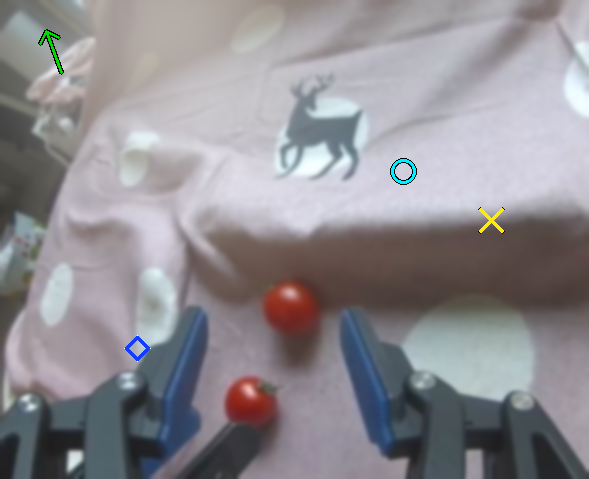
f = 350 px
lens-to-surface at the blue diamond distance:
22.1 centimetres
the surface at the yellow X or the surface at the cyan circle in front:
the surface at the yellow X
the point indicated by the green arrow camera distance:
68.4 centimetres
